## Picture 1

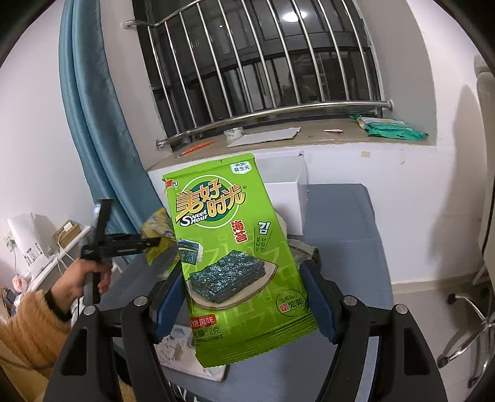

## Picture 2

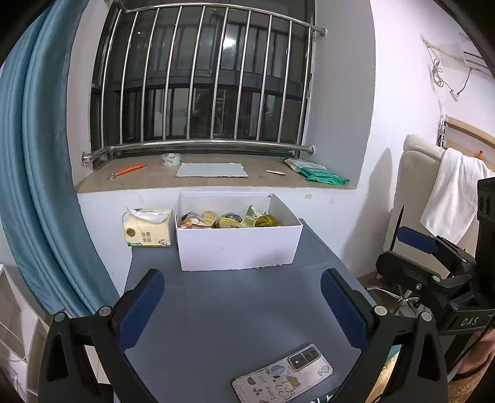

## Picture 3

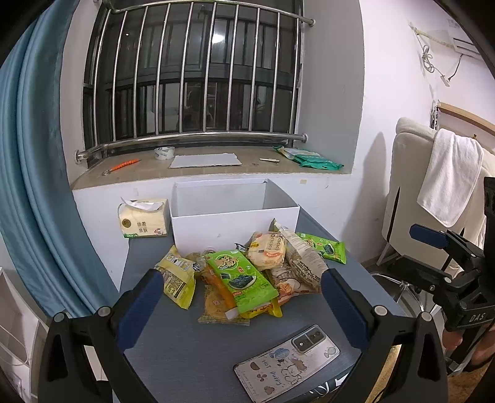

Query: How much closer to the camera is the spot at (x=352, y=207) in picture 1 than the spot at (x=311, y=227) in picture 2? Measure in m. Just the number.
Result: 0.398
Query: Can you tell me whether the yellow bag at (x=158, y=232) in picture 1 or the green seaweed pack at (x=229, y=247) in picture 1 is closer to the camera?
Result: green seaweed pack
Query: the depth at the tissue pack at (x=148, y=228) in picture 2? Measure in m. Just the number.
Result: 0.449
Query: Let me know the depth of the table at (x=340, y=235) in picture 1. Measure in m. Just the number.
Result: 0.339
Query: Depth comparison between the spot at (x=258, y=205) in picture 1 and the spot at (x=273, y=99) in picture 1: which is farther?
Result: spot at (x=273, y=99) in picture 1
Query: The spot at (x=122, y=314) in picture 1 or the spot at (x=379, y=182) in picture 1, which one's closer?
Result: spot at (x=122, y=314) in picture 1
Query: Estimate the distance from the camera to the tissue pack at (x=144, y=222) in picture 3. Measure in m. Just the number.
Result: 0.448
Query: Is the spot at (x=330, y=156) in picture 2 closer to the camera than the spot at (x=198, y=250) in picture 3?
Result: No.
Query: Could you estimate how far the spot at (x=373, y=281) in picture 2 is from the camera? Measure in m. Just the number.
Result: 1.185
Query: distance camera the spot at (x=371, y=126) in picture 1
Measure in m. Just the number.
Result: 0.491
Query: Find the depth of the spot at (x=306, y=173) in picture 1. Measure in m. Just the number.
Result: 0.537
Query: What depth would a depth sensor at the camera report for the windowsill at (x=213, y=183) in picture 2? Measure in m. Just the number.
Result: 0.627
